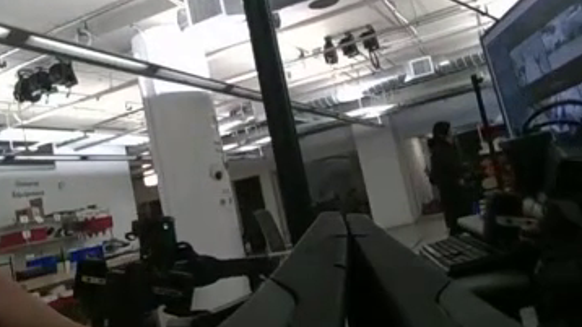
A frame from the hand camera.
the spot at pixel [238, 126] distance from the spot at pixel [532, 39] (m) = 4.2
true distance the spot at pixel [121, 119] to the spot at pixel [574, 15] (m) = 5.2
the spot at pixel [98, 217]–the spot at pixel [558, 184] distance (m) = 5.5
depth to the spot at pixel [121, 119] (m) = 5.7
